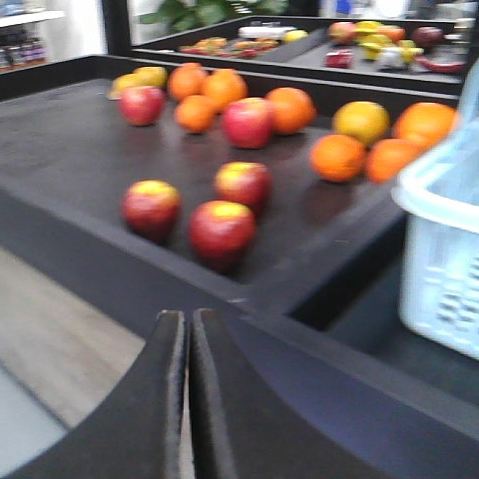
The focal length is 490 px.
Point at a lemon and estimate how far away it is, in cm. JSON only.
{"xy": [362, 120], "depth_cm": 85.5}
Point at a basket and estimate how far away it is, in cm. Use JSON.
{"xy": [473, 243], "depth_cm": 38.5}
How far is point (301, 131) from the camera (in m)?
1.015
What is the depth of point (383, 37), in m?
1.497
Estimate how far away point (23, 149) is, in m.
1.028
